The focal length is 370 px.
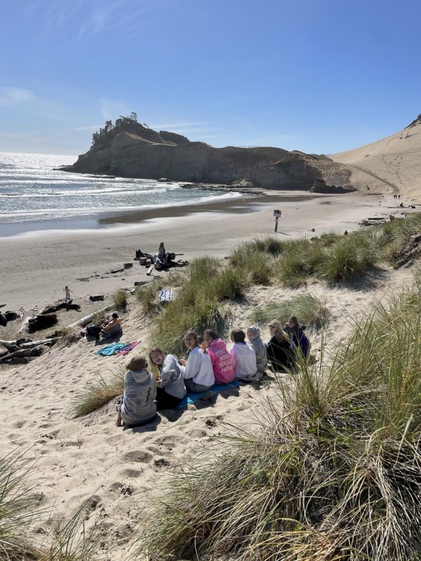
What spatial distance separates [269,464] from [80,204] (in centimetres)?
3563

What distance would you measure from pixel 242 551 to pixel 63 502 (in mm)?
1672

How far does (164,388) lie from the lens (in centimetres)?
458

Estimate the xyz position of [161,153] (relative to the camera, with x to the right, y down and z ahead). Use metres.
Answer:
(-10.53, -27.12, 78.31)

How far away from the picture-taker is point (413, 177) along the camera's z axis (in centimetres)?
4900

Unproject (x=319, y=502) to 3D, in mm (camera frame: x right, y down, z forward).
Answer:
(615, 1260, 2076)

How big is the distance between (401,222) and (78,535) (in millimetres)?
10242

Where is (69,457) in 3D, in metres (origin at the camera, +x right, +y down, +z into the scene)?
(-1.41, 1.78, 3.67)

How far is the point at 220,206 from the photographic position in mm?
36062

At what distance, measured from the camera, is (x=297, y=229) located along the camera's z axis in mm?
20891

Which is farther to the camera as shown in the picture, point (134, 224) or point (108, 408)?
point (134, 224)

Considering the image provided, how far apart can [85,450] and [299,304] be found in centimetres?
430

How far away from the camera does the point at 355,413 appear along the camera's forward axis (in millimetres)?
2447

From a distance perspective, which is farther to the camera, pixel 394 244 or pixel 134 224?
pixel 134 224

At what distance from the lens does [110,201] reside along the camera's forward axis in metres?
37.8

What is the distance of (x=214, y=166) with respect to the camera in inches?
2805

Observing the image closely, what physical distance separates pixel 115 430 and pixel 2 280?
1048cm

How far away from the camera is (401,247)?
26.0 ft

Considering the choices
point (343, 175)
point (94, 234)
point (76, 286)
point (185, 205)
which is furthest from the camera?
point (343, 175)

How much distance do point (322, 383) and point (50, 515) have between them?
228 cm

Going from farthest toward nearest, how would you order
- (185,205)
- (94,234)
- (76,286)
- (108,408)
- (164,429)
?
(185,205) → (94,234) → (76,286) → (108,408) → (164,429)

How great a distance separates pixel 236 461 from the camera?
2.37 metres

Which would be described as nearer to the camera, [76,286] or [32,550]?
[32,550]
